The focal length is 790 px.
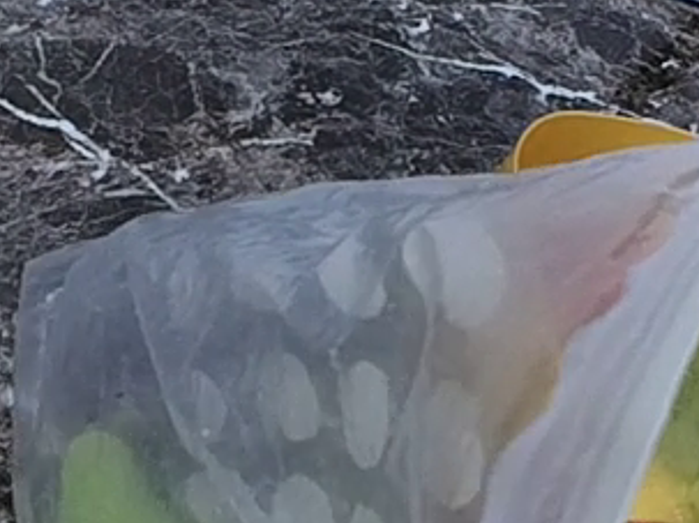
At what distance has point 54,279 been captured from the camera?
13.22 inches

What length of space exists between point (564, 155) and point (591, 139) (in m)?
0.017

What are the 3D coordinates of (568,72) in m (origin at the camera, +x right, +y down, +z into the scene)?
(0.160, -0.144, 0.566)

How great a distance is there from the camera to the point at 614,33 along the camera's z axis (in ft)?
2.042

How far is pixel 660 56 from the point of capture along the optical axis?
2.086ft

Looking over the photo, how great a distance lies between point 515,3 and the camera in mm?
581

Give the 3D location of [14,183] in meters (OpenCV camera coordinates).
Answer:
(-0.162, -0.040, 0.360)

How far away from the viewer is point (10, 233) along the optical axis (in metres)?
0.348

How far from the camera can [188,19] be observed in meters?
0.448

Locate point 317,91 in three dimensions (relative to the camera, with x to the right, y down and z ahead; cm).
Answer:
(-2.0, -10.0, 45.9)

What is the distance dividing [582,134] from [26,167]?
268 millimetres

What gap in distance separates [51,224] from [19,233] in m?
0.016

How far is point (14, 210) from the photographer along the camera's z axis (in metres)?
0.354

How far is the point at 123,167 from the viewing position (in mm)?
386

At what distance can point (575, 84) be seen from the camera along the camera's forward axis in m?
0.562

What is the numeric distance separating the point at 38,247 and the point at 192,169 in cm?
9.1
